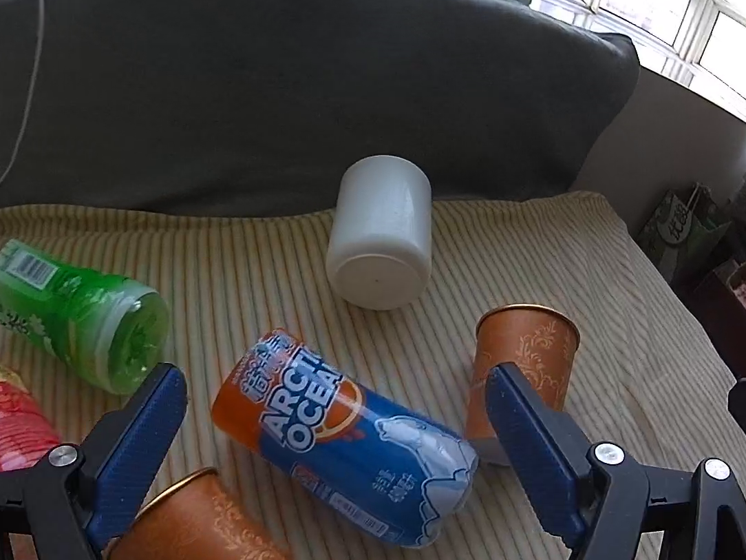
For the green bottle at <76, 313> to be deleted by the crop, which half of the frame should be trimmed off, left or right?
left
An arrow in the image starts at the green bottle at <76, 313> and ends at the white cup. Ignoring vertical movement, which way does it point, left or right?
right
